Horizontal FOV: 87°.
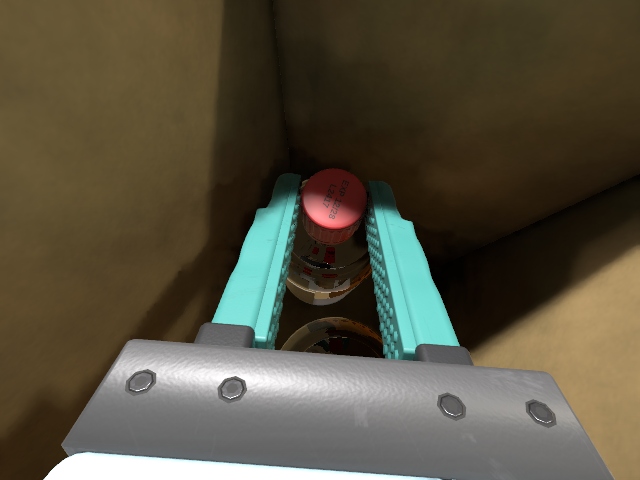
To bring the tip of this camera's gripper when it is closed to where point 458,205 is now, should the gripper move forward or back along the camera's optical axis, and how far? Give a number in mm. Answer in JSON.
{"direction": "forward", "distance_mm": 31}

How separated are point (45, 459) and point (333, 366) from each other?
0.15 m

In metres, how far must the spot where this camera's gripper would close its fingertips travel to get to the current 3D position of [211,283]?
0.11

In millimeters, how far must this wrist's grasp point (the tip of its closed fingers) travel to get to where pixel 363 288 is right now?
168

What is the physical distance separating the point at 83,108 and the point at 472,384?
102mm

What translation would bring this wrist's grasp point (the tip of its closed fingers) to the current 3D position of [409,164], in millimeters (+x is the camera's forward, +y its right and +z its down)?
(18, 43, -18)

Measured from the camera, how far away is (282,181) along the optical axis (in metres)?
0.15

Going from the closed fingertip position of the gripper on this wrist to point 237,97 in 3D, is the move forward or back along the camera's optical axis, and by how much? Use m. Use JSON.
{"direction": "back", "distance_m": 0.025}

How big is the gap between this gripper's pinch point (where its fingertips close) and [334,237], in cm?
2.4

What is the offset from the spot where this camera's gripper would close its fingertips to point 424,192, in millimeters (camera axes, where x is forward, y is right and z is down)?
(36, 57, -5)

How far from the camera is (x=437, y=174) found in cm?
18.0

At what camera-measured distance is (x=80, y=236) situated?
9.6 centimetres

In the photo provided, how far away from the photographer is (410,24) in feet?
0.37

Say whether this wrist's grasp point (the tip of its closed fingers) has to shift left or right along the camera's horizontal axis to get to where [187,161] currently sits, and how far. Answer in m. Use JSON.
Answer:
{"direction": "left", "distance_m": 0.057}

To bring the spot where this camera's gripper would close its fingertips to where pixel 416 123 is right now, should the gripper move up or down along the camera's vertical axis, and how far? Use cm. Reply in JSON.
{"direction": "up", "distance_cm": 3.0}

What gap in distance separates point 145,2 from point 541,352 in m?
0.17

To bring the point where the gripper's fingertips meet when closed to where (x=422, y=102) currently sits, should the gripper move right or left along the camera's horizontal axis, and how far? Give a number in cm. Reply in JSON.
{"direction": "right", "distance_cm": 3.6}

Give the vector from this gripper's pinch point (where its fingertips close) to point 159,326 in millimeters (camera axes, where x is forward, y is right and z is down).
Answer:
(11, -91, 69)

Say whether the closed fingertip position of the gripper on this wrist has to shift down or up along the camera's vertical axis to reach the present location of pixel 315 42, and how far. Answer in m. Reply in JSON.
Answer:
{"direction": "up", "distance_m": 0.058}

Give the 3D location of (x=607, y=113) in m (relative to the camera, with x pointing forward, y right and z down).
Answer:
(0.107, 0.092, -0.040)
